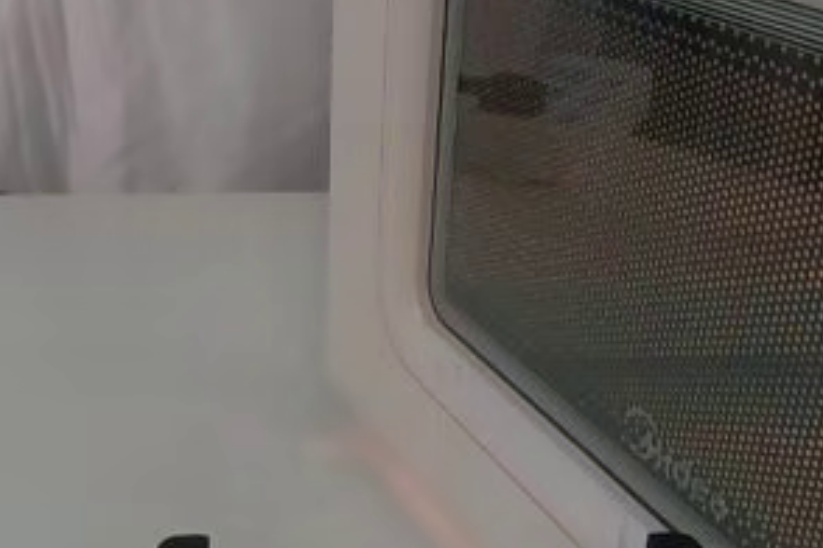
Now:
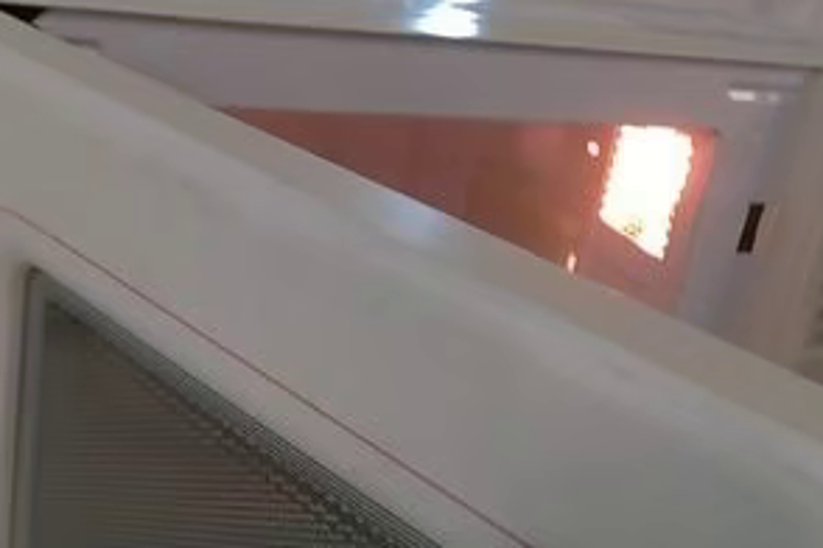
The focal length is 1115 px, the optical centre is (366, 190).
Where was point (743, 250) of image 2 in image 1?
out of view
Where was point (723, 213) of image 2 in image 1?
out of view
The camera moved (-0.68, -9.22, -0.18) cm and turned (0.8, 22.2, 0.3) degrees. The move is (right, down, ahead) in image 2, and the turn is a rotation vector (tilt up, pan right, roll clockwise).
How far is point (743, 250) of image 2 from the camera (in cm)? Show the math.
Same point in image 1: out of view, so can't triangulate
Estimated depth ≈ 45.2 cm
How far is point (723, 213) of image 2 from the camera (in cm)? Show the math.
Same point in image 1: out of view, so can't triangulate
Estimated depth ≈ 44.4 cm
